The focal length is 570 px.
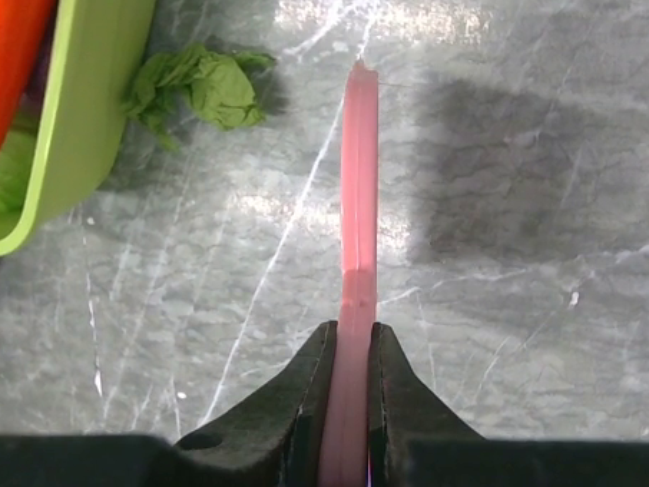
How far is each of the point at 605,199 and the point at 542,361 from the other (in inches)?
3.62

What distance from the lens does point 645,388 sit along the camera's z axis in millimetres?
267

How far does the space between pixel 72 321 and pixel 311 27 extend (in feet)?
1.01

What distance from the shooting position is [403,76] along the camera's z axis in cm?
28.4

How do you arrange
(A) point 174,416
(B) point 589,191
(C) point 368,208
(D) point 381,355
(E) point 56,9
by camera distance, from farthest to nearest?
(A) point 174,416, (E) point 56,9, (B) point 589,191, (C) point 368,208, (D) point 381,355

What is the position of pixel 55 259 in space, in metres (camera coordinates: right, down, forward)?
(-0.206, 0.013, 0.451)

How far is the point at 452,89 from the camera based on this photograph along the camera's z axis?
0.898 ft

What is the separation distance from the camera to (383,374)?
10.1 centimetres

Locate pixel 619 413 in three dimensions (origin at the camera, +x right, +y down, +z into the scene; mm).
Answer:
(153, 88, 276)

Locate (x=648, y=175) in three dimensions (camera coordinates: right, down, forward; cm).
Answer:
(14.6, -3.1, 24.2)

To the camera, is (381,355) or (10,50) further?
(10,50)

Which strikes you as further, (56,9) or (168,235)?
(168,235)

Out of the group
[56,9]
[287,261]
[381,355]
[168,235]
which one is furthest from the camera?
[168,235]

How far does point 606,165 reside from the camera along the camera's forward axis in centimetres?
24.9

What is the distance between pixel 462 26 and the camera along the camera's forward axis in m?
0.26

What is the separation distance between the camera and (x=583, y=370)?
279 mm

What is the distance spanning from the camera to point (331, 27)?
0.29 metres

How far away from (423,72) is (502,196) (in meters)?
0.07

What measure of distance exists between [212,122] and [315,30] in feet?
0.25

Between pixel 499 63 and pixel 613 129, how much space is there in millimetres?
61

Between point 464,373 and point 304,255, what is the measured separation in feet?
0.38

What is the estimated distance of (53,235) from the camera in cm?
44.3

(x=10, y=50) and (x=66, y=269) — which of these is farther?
(x=66, y=269)
